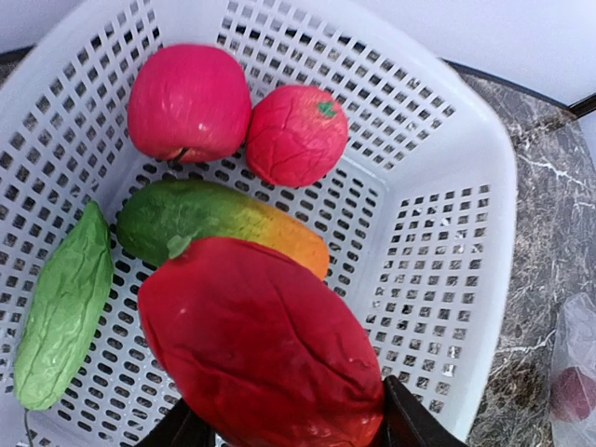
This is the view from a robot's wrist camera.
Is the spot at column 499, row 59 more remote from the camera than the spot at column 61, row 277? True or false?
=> true
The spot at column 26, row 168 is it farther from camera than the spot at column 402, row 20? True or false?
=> false
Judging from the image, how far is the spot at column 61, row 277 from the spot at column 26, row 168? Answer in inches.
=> 2.3
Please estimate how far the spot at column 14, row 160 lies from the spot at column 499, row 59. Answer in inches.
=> 22.0
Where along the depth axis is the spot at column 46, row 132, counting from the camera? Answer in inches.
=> 4.7
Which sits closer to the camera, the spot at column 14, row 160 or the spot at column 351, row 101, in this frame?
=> spot at column 14, row 160
